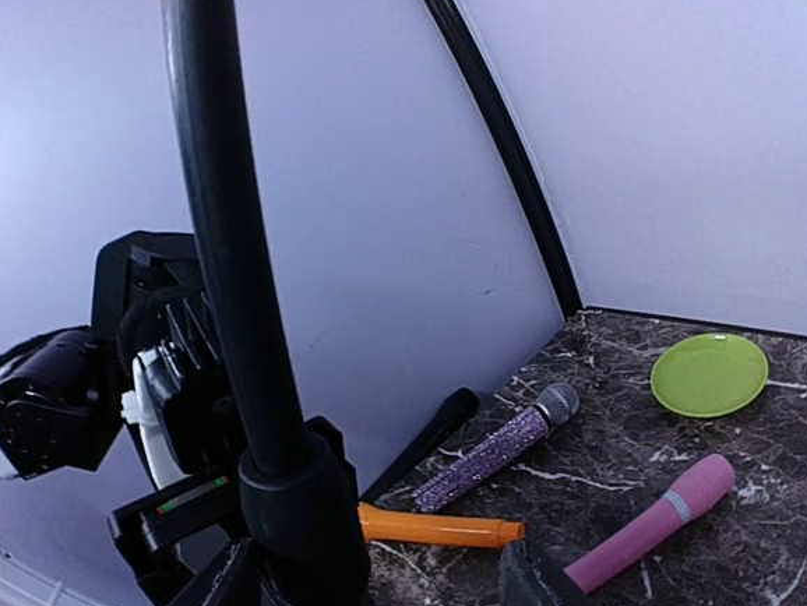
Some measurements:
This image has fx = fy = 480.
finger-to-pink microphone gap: 395 millimeters
